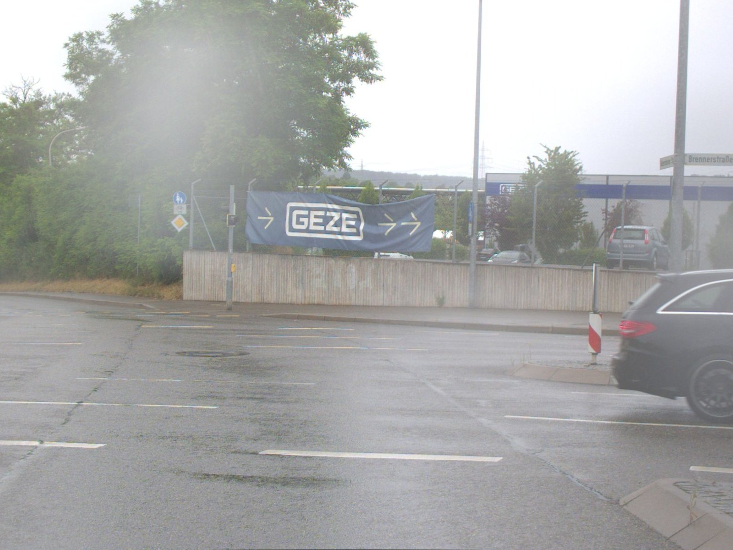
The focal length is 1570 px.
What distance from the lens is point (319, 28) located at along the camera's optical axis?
161ft

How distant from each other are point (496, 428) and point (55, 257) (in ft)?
211

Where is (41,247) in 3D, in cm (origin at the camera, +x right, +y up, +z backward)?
(-1641, 136, -7884)

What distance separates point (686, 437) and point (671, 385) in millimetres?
1274

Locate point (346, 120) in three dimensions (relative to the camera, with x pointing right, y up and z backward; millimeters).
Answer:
(-638, 4804, -49094)

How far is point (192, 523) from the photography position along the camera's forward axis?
28.9ft

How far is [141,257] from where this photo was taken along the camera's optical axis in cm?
5923

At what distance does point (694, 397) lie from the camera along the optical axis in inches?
581

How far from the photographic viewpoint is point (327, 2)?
50.5 metres

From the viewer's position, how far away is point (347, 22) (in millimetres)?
52053

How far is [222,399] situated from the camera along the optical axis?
639 inches

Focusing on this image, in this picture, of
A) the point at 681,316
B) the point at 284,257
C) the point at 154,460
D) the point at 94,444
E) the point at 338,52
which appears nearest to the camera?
the point at 154,460

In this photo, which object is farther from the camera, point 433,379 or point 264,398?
point 433,379

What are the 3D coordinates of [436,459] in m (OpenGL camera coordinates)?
(0.52, -1.34, -11.54)

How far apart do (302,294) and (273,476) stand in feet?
109

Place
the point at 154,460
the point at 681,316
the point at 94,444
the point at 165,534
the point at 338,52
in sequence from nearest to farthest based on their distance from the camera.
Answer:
the point at 165,534 → the point at 154,460 → the point at 94,444 → the point at 681,316 → the point at 338,52

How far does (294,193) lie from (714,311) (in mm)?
30277

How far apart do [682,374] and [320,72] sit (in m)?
34.3

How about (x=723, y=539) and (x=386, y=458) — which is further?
(x=386, y=458)

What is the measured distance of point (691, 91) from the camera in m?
19.8

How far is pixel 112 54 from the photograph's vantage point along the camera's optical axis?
5833 centimetres

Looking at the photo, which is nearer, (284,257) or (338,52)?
(284,257)

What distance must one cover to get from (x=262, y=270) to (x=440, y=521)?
3656 cm
